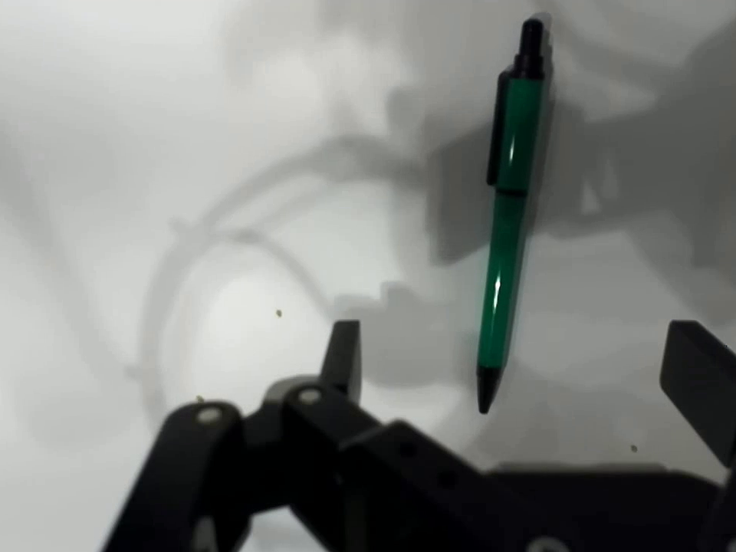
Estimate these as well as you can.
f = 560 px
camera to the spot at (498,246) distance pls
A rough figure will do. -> The depth is 0.19 meters.
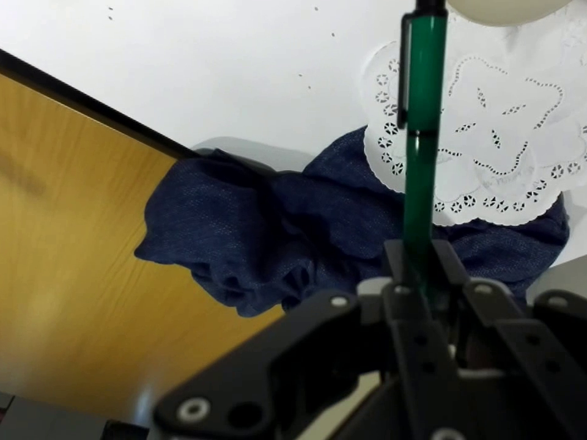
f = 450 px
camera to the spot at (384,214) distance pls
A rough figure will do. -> The depth is 0.54 meters.
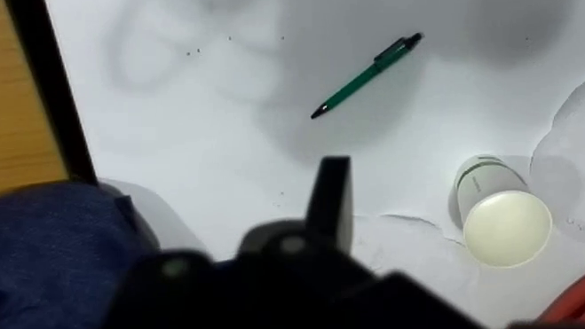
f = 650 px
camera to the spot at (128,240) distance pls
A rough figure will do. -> The depth is 0.69 meters.
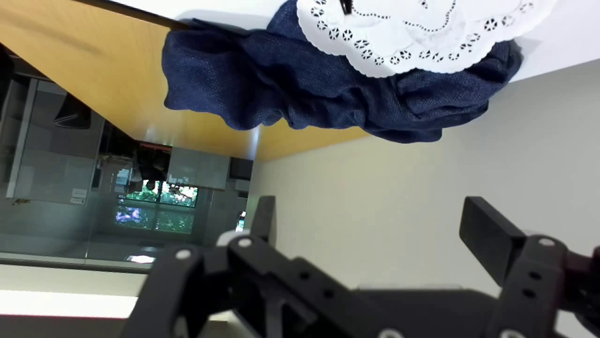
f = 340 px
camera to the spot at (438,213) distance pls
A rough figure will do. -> The depth is 0.76 meters.
